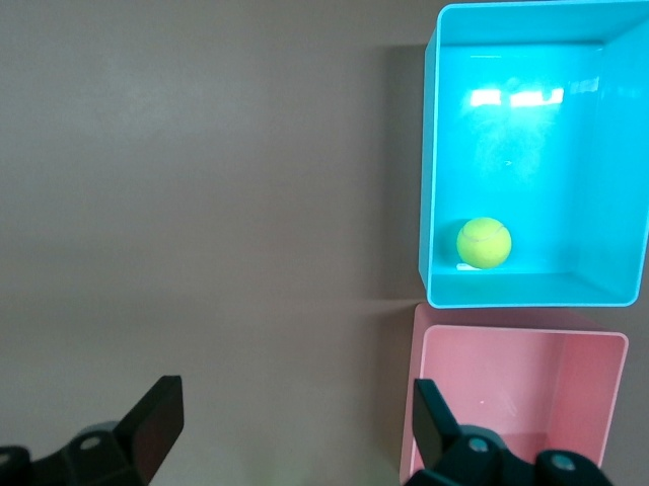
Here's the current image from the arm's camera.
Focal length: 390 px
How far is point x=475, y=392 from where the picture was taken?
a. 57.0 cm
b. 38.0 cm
a
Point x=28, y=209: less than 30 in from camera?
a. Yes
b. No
a
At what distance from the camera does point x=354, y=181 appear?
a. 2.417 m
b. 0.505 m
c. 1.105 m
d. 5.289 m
b
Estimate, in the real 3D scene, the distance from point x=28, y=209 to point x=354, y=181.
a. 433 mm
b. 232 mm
a
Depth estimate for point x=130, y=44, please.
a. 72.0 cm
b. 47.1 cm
b
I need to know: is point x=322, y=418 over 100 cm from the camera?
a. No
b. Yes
a
